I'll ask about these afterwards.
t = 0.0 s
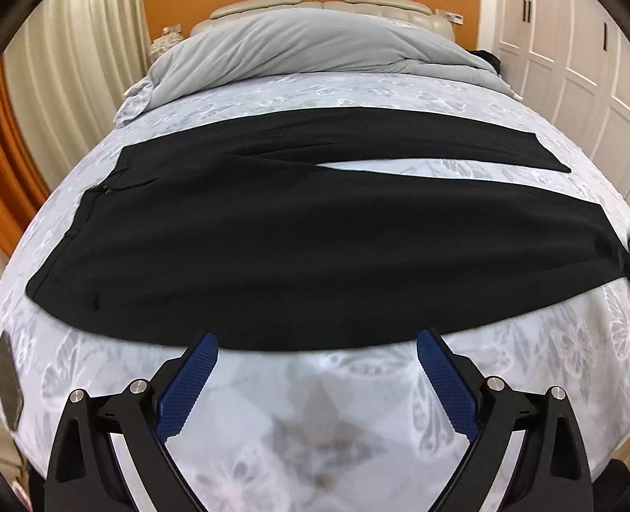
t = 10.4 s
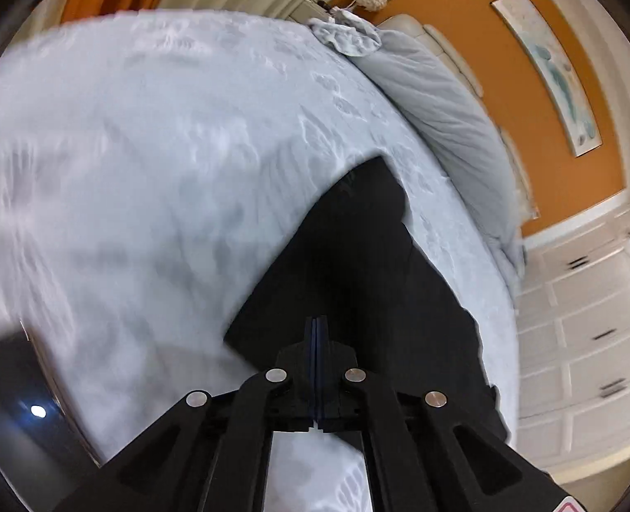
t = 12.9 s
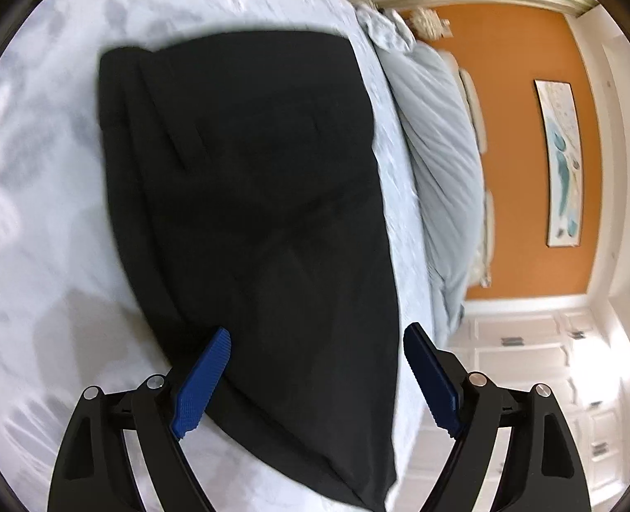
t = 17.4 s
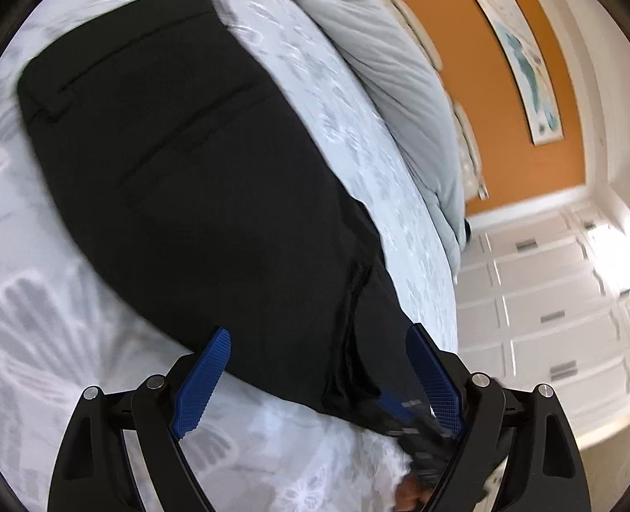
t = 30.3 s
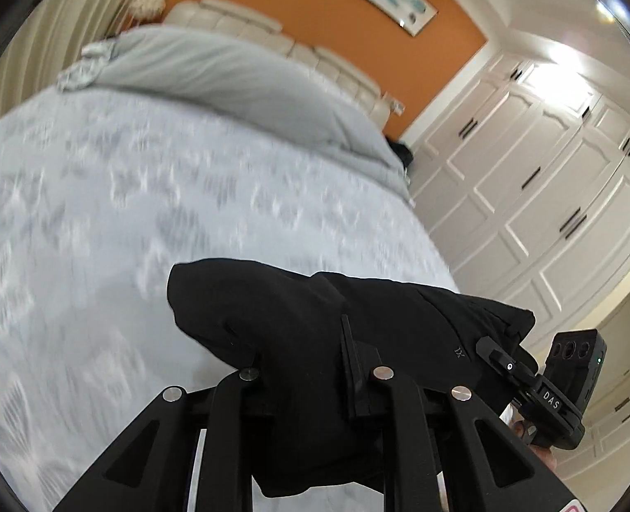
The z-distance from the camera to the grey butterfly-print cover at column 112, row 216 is 314 mm.
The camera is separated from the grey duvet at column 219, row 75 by 653 mm.
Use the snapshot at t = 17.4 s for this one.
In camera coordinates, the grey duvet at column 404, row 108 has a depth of 784 mm.
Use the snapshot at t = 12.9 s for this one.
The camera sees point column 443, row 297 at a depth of 1190 mm.
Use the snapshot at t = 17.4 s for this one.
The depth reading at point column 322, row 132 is 377 mm.
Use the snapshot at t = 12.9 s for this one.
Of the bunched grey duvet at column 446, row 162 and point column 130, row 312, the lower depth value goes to point column 130, row 312.
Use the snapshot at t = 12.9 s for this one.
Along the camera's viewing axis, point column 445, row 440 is 1241 mm out.
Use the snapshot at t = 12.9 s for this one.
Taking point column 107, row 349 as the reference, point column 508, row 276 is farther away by 1835 mm.
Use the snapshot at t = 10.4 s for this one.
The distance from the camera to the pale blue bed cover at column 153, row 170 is 143 mm.
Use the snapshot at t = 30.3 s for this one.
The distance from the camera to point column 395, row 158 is 1412 mm.
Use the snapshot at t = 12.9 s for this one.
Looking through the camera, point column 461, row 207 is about 839 mm away.
